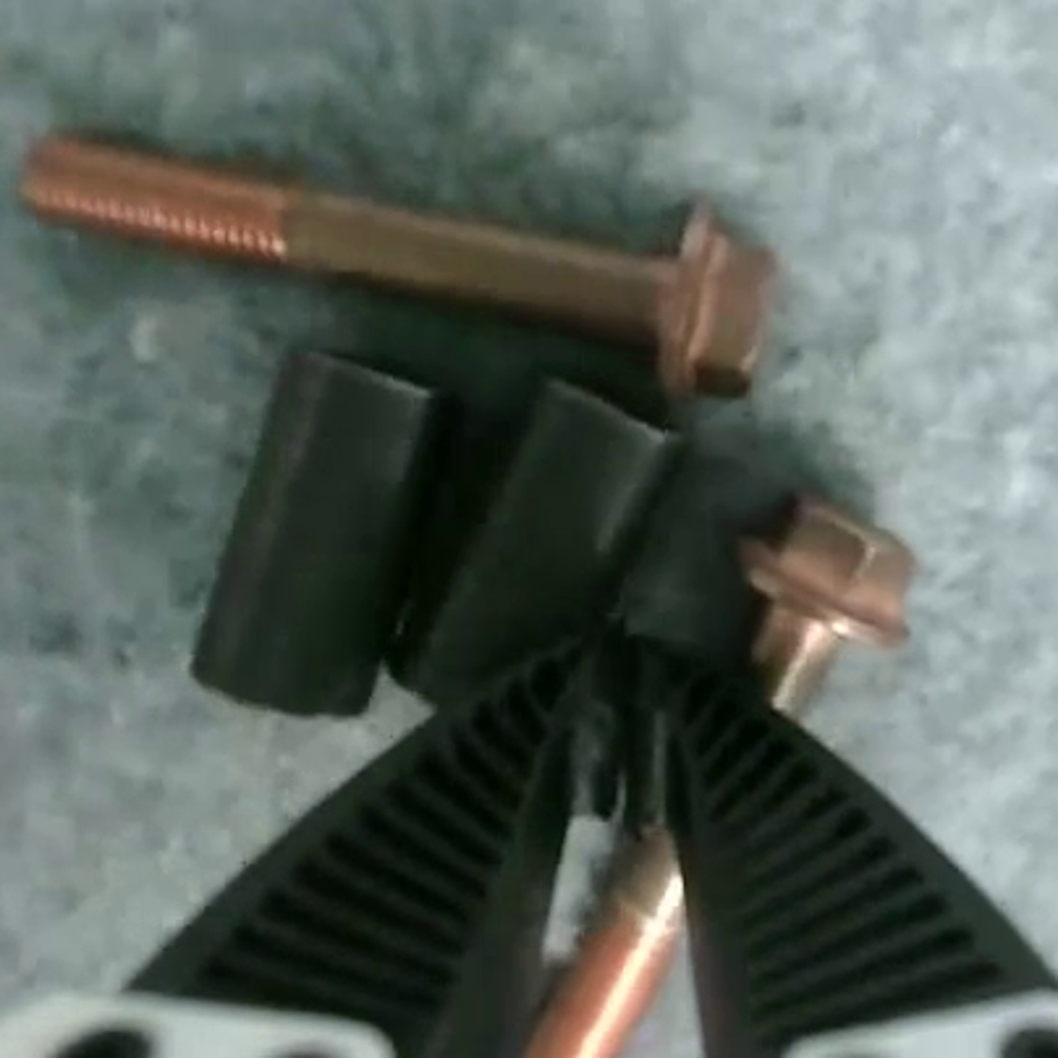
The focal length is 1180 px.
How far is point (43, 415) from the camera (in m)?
0.12
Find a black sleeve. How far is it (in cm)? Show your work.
Pixel: (538, 538)
Edges: (474, 518), (612, 604)
Span in pixels = √((612 - 474)² + (604 - 518)²) = 163 px
Real span ≈ 1.6 cm
Distance from the camera = focal length × real span / span in pixels = 1180 × 1.6 / 163 = 11.6 cm
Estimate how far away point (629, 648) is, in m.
0.12
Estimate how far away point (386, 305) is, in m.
0.12
